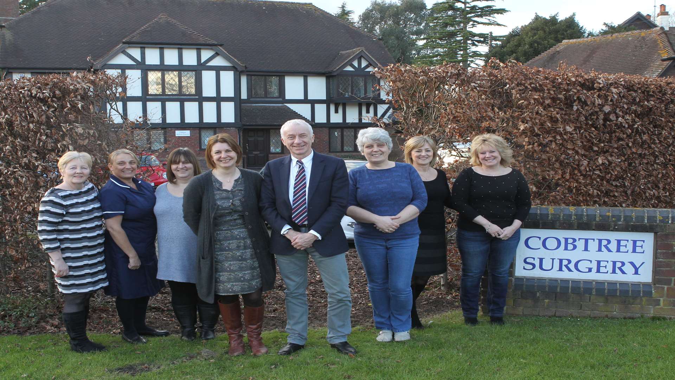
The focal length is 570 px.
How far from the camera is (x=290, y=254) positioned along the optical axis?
13.9 feet

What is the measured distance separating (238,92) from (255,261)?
76.1 feet

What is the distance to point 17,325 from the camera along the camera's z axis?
5.26m

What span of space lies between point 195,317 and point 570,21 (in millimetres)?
38475

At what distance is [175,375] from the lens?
13.1ft

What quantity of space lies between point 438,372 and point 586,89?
10.9 ft

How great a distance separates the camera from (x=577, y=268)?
17.4 ft

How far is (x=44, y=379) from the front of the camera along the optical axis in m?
3.95

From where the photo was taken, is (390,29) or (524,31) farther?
(390,29)

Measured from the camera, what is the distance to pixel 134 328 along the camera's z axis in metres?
4.81

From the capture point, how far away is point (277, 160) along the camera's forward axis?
437 centimetres

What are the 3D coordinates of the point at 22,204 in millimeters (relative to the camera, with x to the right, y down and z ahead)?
(-2878, 133, 5207)

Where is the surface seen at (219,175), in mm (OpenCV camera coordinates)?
(-871, -105, 4207)

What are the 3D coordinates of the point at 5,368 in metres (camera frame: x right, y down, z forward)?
(-2.40, 1.29, 4.12)

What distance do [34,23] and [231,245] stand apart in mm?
27911

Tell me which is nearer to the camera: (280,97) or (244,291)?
(244,291)

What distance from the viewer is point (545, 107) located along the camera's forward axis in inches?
219

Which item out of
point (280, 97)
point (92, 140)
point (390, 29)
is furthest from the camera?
point (390, 29)

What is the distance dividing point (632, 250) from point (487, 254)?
1407 millimetres

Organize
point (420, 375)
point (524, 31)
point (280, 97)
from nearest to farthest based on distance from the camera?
point (420, 375), point (280, 97), point (524, 31)

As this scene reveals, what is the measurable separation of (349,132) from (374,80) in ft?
9.89

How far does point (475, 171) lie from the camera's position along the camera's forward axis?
4.88 metres

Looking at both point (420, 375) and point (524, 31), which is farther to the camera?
point (524, 31)
